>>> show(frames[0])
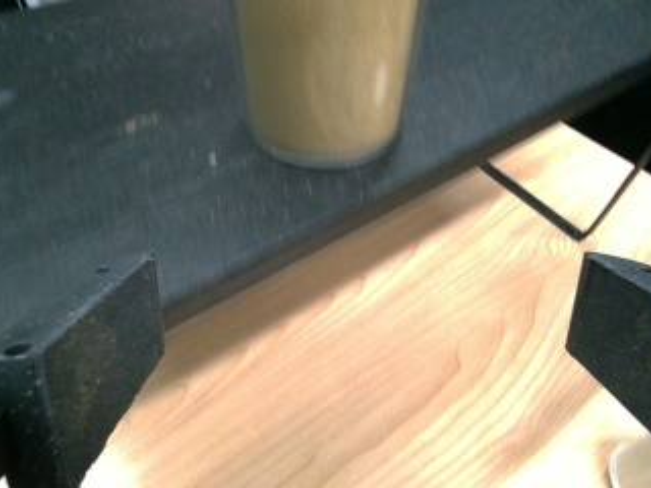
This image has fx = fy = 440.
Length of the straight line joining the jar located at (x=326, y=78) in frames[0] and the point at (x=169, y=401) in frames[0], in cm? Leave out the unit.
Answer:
22.4
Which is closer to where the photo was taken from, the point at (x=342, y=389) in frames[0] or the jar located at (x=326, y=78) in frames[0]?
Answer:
jar located at (x=326, y=78) in frames[0]
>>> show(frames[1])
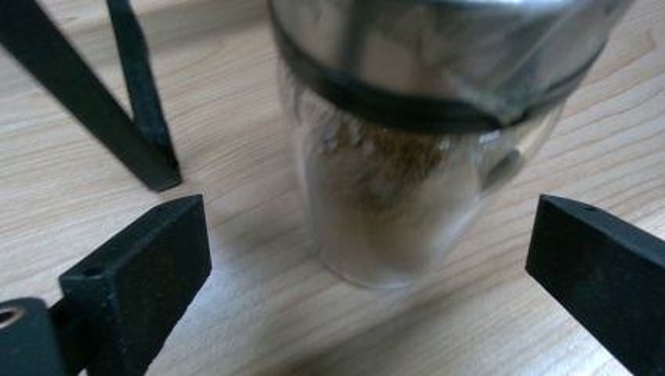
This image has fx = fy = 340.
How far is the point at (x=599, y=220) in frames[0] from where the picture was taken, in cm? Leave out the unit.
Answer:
40.0
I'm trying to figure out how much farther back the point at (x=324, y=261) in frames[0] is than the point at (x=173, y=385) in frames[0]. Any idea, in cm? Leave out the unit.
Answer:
7.3
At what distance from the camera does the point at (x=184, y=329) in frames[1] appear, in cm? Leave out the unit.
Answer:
12.0
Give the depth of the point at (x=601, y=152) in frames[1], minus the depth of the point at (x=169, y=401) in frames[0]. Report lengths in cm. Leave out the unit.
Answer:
-12.8
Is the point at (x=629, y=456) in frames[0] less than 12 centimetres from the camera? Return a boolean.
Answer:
False
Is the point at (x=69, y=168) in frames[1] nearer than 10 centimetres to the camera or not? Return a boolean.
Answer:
False
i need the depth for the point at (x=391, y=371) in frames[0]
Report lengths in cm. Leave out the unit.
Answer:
30.8
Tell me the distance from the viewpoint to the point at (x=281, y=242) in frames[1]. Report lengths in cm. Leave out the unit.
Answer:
13.6
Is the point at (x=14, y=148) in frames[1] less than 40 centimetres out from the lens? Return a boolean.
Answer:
True
